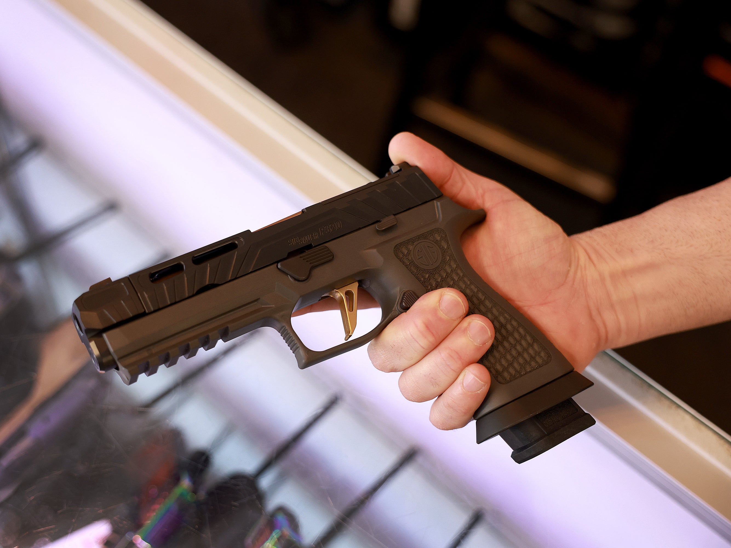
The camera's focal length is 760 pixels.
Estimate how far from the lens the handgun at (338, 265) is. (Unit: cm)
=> Roughly 37.0cm.
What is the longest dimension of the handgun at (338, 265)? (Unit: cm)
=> It's about 24.8cm long.
